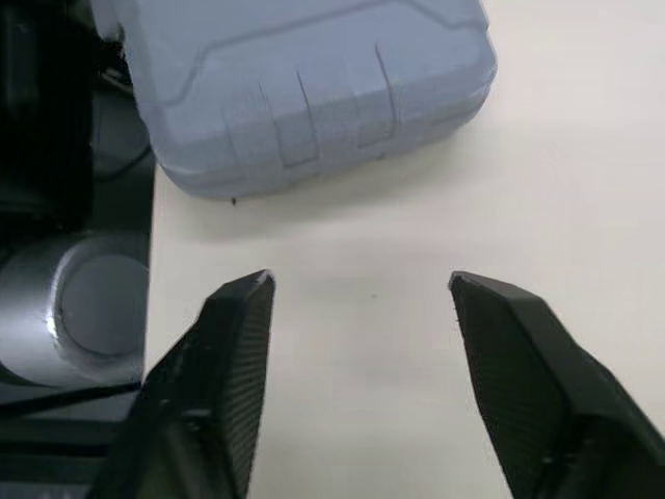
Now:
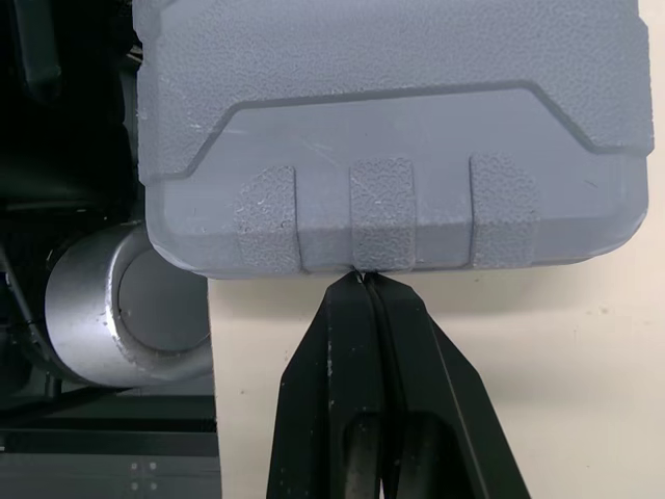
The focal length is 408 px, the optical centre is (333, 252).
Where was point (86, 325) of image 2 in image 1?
[26, 322]
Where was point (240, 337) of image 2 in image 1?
[166, 336]
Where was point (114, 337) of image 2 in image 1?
[52, 335]
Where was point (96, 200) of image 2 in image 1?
[53, 209]
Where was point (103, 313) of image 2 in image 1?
[44, 311]
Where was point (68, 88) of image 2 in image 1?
[43, 109]
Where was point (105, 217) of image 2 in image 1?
[59, 226]
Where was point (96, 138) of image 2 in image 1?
[62, 154]
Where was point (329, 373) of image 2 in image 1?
on the gripper
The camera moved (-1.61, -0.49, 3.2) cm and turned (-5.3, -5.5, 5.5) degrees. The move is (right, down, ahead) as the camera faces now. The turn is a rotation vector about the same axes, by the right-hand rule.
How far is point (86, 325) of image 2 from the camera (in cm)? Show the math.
In image 1: (26, 322)
Lens distortion: small
Corrected for the turn = (26, 322) rotated by (5.3, 5.5, -5.5) degrees = (93, 306)
Disparity in y = 306 - 325 = -19 px
Pixels from centre = 306 - 252 = 54 px
Depth = (focal length · move down - pixels from centre · move ahead) / disparity = (408 · (-0.49) - 54 · 3.2) / (-19) = (-199.92 - 172.8) / (-19) = -372.72 / (-19) = 19.6 cm
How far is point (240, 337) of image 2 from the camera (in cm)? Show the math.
In image 1: (166, 336)
Lens distortion: small
Corrected for the turn = (166, 336) rotated by (5.3, 5.5, -5.5) degrees = (219, 308)
Disparity in y = 308 - 337 = -29 px
Pixels from centre = 308 - 252 = 56 px
Depth = (focal length · move down - pixels from centre · move ahead) / disparity = (408 · (-0.49) - 56 · 3.2) / (-29) = (-199.92 - 179.2) / (-29) = -379.12 / (-29) = 13.1 cm
